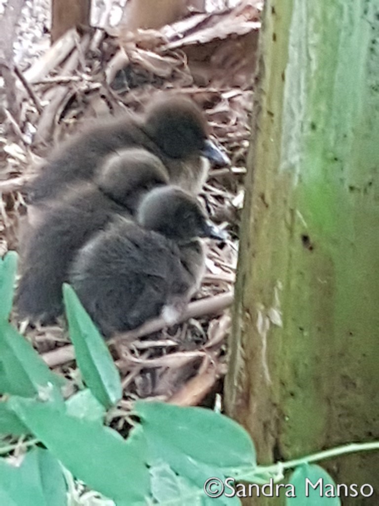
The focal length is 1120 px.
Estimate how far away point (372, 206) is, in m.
0.536
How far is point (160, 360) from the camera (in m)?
0.778
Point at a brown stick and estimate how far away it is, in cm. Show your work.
Location: (150, 326)
Edges: (46, 361), (232, 297)
Span in the image = √((232 − 46)² + (361 − 297)²) = 197 px
Actual span ≈ 14.1 cm
Distance = focal length × actual span / span in the image = 1120 × 14.1 / 197 = 80.2 cm
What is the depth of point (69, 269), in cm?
76.7
